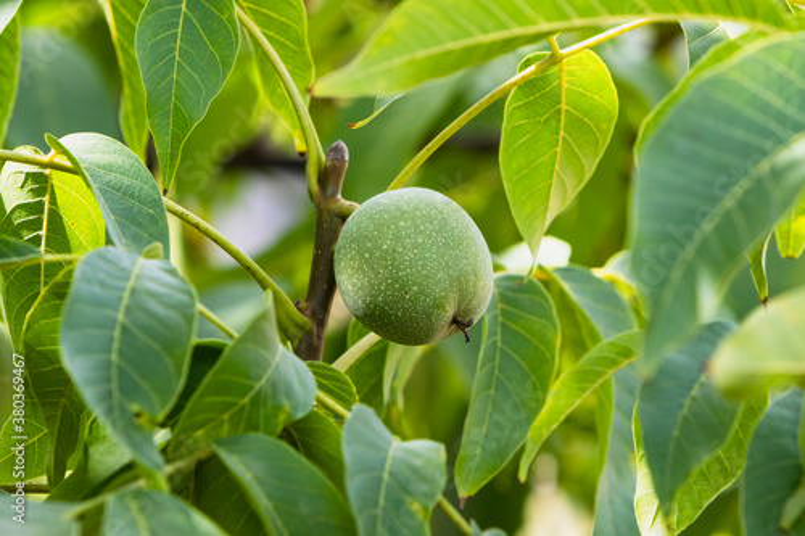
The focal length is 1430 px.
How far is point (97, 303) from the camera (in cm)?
32.6
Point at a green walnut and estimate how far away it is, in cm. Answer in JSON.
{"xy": [414, 266], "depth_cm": 39.9}
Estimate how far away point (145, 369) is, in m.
0.322
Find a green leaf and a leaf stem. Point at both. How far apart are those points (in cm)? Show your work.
Green leaf: pixel (507, 379), depth ~ 43.8 cm
Leaf stem: pixel (503, 90), depth ~ 41.5 cm
Gap in the image plane ~ 8.5 cm
Depth gap = 43.8 - 41.5 = 2.3 cm
Distance = sqrt(gap in the image plane**2 + depth gap**2) = sqrt(8.5**2 + 2.3**2) = 8.8 cm
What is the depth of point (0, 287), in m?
0.395
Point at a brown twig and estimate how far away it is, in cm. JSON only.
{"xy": [324, 250], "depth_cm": 43.1}
